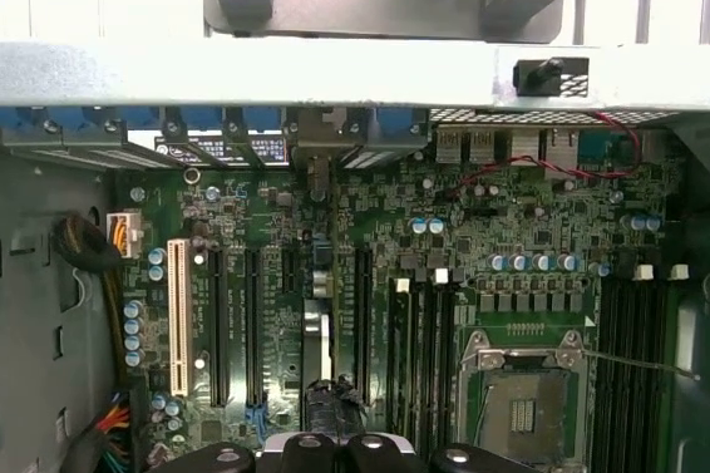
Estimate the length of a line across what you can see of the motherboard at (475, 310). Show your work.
Physical size ≈ 31.4 cm
Endpoints: (124, 300), (669, 317)
Size in the image = √((669 - 124)² + (317 - 300)²) = 545 px
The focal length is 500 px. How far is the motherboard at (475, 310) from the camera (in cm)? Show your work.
Depth = focal length · physical size / size in the image = 500 · 31.4 / 545 = 28.8 cm
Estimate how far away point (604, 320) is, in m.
0.284
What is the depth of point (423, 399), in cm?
28.6
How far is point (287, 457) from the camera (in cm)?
10.2
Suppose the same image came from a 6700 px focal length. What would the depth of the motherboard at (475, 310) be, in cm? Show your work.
Depth = focal length · physical size / size in the image = 6700 · 31.4 / 545 = 386.0 cm
